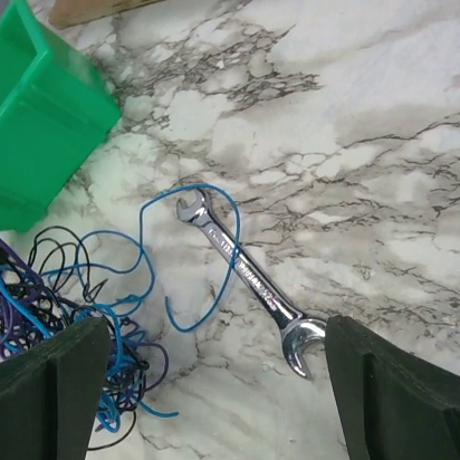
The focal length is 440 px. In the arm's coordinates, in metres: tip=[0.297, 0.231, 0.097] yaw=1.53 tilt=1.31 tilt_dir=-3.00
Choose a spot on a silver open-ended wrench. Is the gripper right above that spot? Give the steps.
Silver open-ended wrench: pixel (299, 328)
Spot straight below the gripper: (316, 362)
Offset right in the image ≈ -0.006 m
Offset up in the image ≈ 0.016 m
Image right, in the arm's axes = (cos(yaw), sin(yaw)) = (cos(1.53), sin(1.53)) = (0.041, 0.999)
Image up, in the arm's axes = (-sin(yaw), cos(yaw)) = (-0.999, 0.041)
Move = offset right × image right + offset up × image up = -0.006 × (0.041, 0.999) + 0.016 × (-0.999, 0.041) = (-0.016, -0.005) m
Goal = tip + move = (0.297, 0.231) + (-0.016, -0.005) = (0.281, 0.226) m
Distance to move = √((-0.016)² + (-0.005)²) = 0.017 m
Lined up (within 0.02 m)? 0.017 < 0.02, so yes
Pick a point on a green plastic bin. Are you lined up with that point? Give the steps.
Green plastic bin: pixel (31, 108)
Spot straight below the gripper: (316, 362)
Offset right in the image ≈ -0.173 m
Offset up in the image ≈ 0.191 m
Image right, in the arm's axes = (cos(yaw), sin(yaw)) = (cos(1.53), sin(1.53)) = (0.041, 0.999)
Image up, in the arm's axes = (-sin(yaw), cos(yaw)) = (-0.999, 0.041)
Move = offset right × image right + offset up × image up = -0.173 × (0.041, 0.999) + 0.191 × (-0.999, 0.041) = (-0.198, -0.165) m
Goal = tip + move = (0.297, 0.231) + (-0.198, -0.165) = (0.099, 0.066) m
Distance to move = √((-0.198)² + (-0.165)²) = 0.258 m
Lined up (within 0.02 m)? 0.258 ≥ 0.02, so no
